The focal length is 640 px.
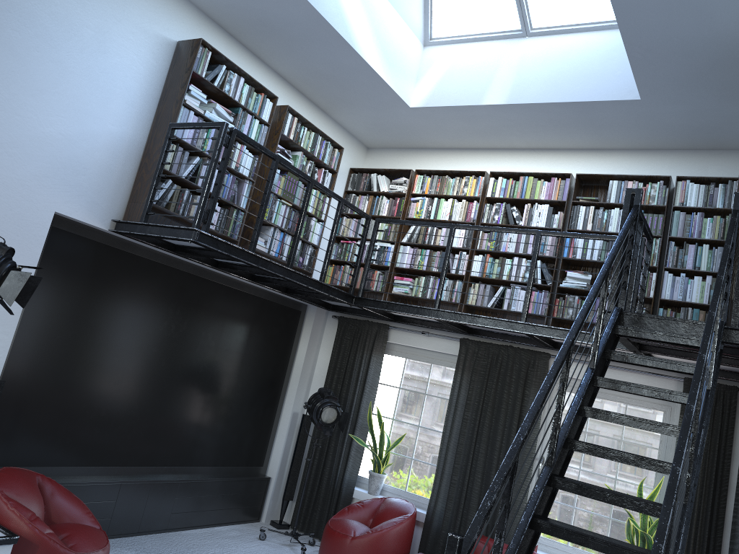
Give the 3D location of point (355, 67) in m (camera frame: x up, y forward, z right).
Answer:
(1.72, 5.99, -0.13)

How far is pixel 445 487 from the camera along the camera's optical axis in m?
6.25

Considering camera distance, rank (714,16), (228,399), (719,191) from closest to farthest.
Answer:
(714,16)
(719,191)
(228,399)

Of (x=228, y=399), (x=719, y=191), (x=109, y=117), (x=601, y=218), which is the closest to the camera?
(x=109, y=117)

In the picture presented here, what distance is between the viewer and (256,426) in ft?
22.7

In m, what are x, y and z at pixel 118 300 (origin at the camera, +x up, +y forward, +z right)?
(-0.41, 5.31, -2.08)

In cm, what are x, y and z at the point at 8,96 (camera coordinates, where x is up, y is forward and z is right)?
(104, 430, -243)

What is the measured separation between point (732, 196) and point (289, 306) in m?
4.50

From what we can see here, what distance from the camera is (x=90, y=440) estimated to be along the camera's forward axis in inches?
205

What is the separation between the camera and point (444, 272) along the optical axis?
19.6 ft

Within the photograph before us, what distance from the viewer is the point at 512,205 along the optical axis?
267 inches

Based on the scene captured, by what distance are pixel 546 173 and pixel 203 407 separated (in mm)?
4114

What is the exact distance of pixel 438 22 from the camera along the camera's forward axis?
21.2 feet

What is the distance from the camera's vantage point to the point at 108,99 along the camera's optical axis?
4928 mm

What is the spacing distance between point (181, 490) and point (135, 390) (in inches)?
45.8

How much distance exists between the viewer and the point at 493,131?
670cm

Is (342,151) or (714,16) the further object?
(342,151)

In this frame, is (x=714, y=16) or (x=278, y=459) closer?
(x=714, y=16)

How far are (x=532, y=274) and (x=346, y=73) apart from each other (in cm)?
260

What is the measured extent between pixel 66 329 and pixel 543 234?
3.99 metres

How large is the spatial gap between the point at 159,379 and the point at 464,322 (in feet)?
9.12

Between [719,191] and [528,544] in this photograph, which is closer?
[528,544]

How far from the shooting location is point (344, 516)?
619cm
